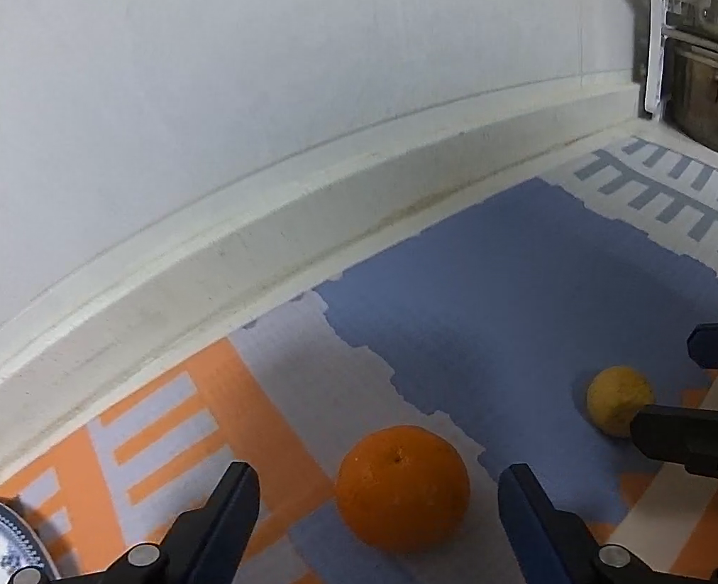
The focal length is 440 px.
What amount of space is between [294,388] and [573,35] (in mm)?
397

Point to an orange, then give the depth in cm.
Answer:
(402,487), 10.7 cm

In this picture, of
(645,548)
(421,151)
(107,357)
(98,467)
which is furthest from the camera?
(421,151)

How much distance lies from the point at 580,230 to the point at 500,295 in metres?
0.085

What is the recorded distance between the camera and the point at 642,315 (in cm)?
17.9

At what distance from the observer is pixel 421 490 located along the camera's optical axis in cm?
10.7

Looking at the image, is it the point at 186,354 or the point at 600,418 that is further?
the point at 186,354

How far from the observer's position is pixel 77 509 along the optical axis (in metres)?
0.147

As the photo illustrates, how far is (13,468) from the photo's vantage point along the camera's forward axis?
16.7cm

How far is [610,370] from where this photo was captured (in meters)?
0.134

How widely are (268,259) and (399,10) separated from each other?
0.575 ft

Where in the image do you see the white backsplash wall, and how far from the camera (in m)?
(240, 87), 0.204 m

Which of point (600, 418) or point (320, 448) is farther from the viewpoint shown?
point (320, 448)

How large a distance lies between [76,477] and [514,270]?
0.797 feet

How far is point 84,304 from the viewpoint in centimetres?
19.4

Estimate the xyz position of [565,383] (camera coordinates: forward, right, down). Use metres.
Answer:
(0.159, 0.083, 0.035)

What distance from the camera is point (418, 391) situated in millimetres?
169

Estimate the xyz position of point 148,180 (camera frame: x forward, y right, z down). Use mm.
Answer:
(197, -105, -59)

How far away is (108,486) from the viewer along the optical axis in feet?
0.506
